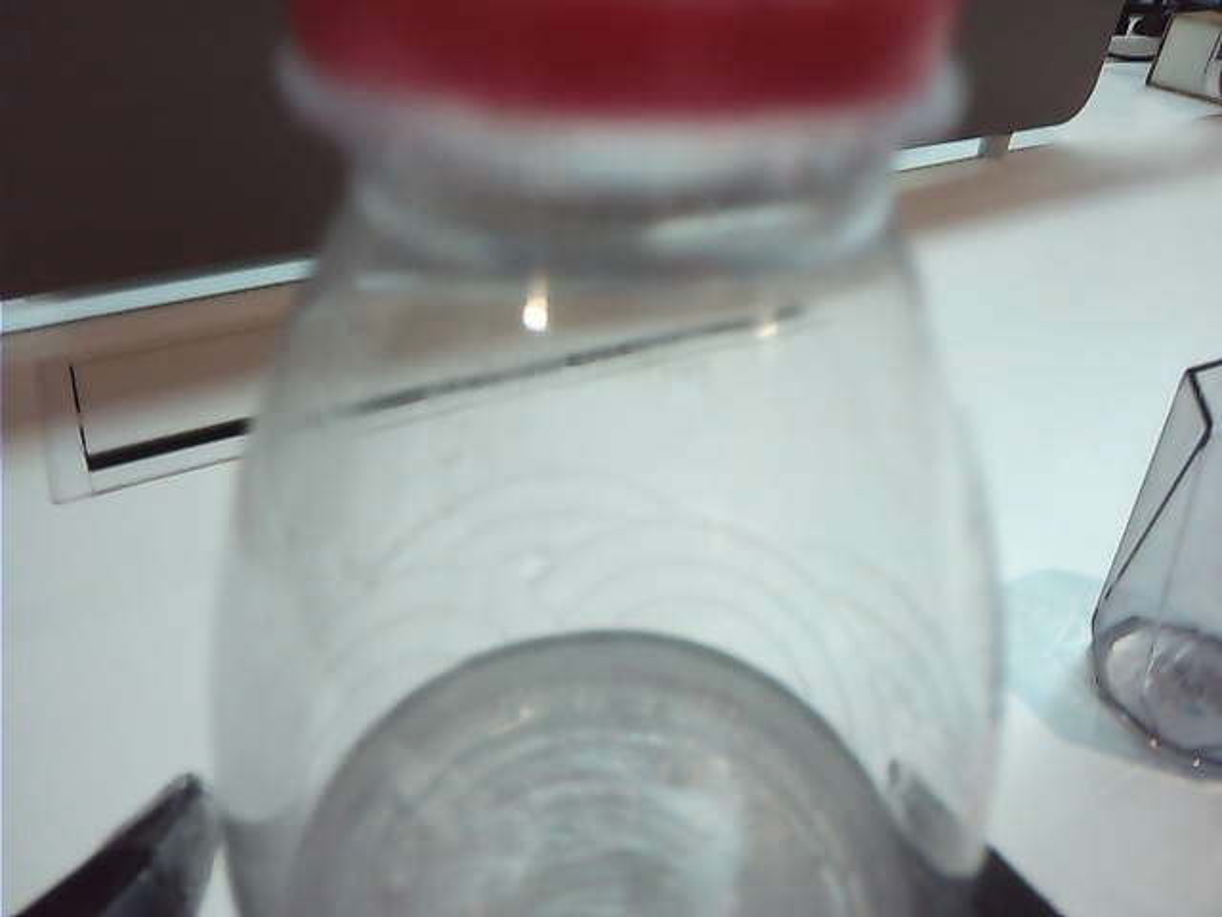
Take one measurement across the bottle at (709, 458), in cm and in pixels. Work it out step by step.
Physical span ≈ 30.0 cm
Edges: (245, 458), (965, 458)
Span in pixels = 965 − 245 = 720 px
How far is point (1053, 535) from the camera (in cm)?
33.9
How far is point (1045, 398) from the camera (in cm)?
42.2
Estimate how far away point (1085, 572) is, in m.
0.323
